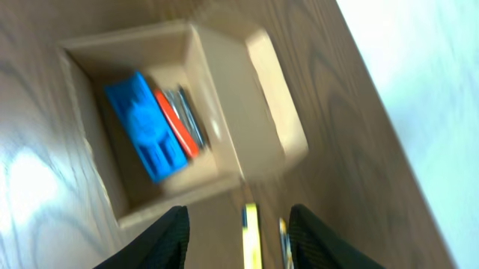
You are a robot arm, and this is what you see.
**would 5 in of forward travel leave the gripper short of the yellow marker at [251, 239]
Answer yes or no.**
Yes.

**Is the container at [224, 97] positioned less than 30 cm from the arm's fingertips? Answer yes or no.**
Yes.

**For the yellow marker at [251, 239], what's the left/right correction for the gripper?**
0.7 in right.

